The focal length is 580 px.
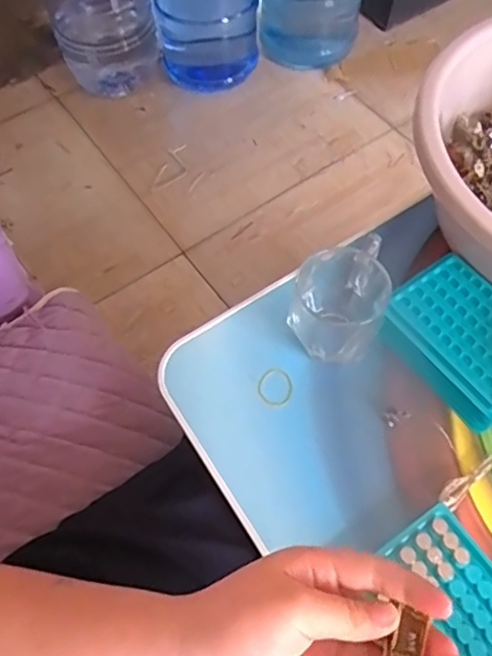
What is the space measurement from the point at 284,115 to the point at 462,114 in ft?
2.771

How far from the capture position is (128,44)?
1274 millimetres

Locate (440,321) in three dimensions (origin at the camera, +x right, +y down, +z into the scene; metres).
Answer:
(0.162, -0.006, 0.485)

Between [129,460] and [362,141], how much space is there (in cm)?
101.6

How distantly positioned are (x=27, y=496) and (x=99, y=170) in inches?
35.32

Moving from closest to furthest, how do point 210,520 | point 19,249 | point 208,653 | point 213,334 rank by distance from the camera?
1. point 208,653
2. point 210,520
3. point 213,334
4. point 19,249

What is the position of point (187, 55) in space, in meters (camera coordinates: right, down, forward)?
(-0.144, -0.667, 1.387)

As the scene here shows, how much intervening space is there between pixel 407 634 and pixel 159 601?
0.129 meters

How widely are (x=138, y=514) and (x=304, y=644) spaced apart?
20.4 centimetres

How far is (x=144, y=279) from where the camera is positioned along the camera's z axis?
3.812 ft

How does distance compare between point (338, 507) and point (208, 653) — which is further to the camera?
point (338, 507)

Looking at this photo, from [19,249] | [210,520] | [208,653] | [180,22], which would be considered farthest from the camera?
[180,22]

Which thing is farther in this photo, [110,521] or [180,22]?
[180,22]

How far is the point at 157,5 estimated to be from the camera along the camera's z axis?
128.7 centimetres

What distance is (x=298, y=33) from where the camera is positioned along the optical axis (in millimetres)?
1440

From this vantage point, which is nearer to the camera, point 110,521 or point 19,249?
point 110,521

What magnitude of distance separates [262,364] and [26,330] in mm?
273

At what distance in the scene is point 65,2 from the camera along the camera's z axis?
1.289 m

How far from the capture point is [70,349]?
2.001ft

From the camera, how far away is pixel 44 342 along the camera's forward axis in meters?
0.608

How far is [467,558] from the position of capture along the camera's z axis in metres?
0.426

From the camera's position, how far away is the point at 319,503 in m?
0.473

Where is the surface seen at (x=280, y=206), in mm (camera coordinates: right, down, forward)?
(73, -264, 1240)
